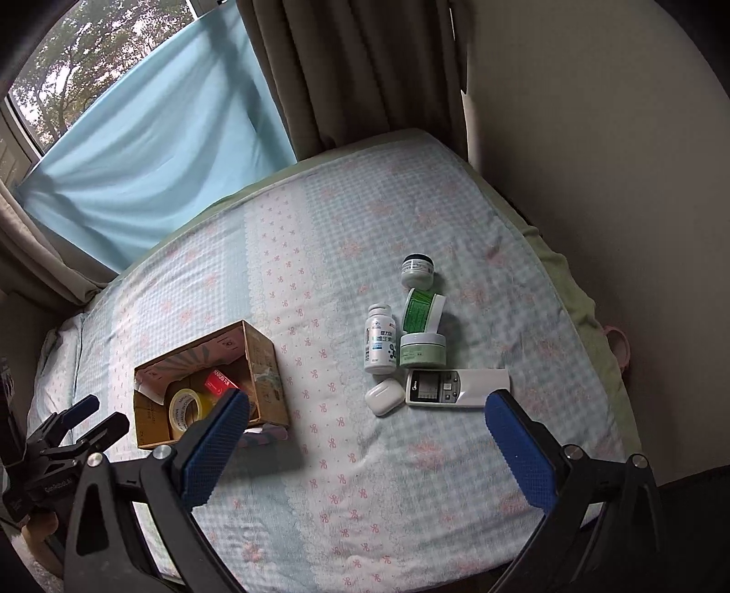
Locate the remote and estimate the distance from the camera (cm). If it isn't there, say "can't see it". (456, 387), 38.7 centimeters
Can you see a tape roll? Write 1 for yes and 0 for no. 1
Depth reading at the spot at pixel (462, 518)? 30.4 centimeters
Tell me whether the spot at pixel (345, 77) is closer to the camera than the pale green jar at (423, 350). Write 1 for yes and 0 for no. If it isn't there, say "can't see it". 0
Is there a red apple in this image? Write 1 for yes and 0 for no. 0
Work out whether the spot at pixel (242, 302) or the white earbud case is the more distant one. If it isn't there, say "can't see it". The spot at pixel (242, 302)
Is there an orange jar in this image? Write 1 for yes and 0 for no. 0
